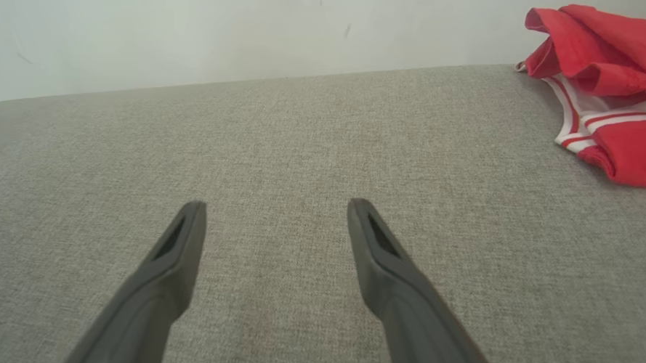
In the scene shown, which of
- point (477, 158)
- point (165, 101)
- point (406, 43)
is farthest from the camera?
point (406, 43)

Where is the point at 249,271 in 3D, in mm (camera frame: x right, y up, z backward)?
(-33, -40, -157)

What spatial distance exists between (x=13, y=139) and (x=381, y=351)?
0.358m

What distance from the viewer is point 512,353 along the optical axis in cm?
12.4

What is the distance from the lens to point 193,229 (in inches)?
3.65

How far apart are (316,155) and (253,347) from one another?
0.120m

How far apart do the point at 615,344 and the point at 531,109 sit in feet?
0.536

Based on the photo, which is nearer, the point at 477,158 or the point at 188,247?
the point at 188,247

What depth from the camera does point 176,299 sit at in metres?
0.081

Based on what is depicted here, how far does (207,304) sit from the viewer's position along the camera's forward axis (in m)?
0.147

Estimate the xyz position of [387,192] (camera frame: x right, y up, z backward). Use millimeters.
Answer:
(33, -5, -189)

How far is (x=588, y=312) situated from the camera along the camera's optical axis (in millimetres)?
133

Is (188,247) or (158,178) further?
(158,178)

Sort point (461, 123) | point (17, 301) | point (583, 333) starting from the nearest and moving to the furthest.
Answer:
point (583, 333), point (17, 301), point (461, 123)

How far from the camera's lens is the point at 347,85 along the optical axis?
316 mm

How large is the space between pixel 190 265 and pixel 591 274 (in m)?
0.147

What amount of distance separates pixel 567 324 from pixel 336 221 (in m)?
0.095

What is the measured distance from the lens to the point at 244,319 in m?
0.140

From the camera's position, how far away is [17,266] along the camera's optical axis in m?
0.171

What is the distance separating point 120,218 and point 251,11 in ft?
1.211

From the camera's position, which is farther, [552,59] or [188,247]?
[552,59]

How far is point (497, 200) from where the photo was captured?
0.178 meters

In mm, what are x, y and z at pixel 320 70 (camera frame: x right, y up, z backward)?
(-4, 156, -503)
